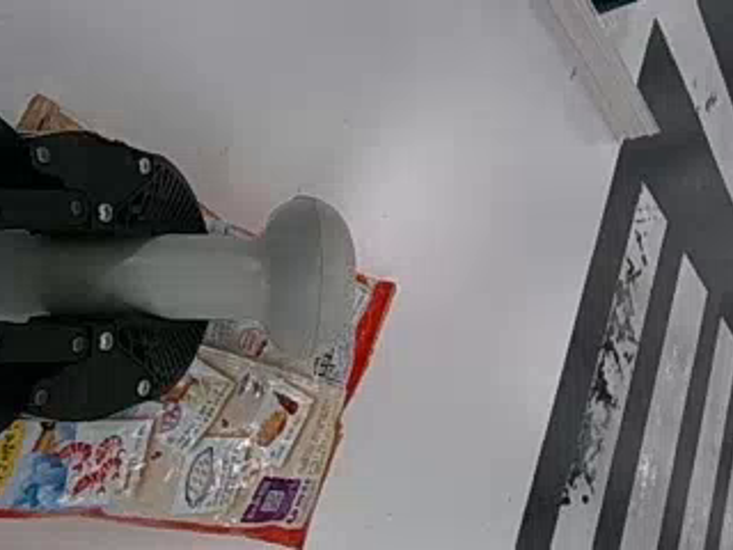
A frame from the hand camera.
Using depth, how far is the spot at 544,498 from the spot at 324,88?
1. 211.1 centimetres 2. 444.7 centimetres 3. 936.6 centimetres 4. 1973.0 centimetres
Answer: 1
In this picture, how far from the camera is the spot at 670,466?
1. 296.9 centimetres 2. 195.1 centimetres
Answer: 1
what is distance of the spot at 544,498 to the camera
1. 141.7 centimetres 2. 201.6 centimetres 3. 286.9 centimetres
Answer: 2
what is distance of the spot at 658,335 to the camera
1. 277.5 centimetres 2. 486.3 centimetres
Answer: 1
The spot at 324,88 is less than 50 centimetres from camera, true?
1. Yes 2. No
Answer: 1
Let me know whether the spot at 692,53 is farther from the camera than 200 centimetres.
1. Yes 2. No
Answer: 1
